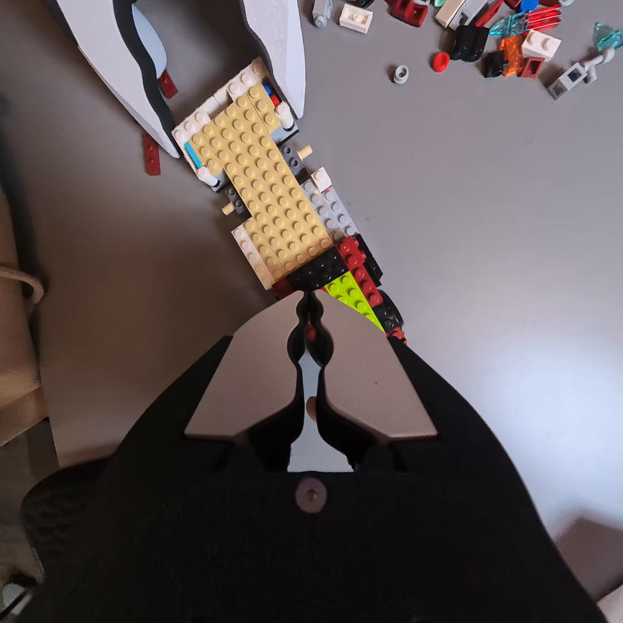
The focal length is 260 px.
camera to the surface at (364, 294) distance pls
0.145 metres
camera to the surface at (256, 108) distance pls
0.144 metres
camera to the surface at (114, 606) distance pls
0.038 metres
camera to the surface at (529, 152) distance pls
0.142 metres
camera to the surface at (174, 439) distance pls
0.063 metres
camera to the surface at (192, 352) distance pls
0.193 metres
